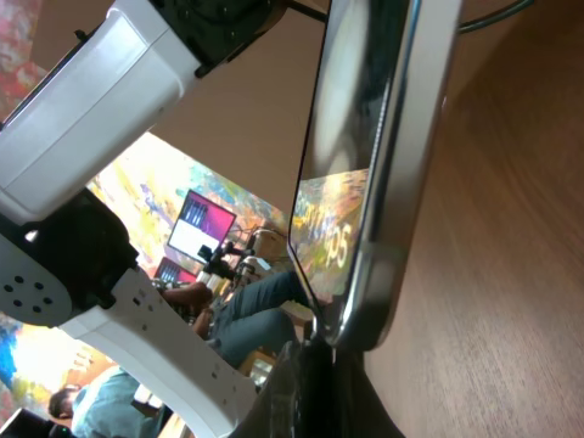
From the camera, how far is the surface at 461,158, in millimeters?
The z-distance from the camera to the surface at 461,158 is 581 mm.

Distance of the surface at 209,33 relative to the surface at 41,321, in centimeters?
Between the surface at 41,321 and the surface at 209,33, the distance is 24.9 cm.

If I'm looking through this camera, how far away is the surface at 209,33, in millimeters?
From the viewpoint of this photo, the surface at 209,33 is 217 mm away.

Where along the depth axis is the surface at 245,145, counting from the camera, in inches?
Relative to the camera, the surface at 245,145 sits at a depth of 31.5 in.

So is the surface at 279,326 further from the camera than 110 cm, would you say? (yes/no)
Yes.

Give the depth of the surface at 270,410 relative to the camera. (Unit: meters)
Seen from the camera, the surface at 270,410 lies at a depth of 0.062 m.

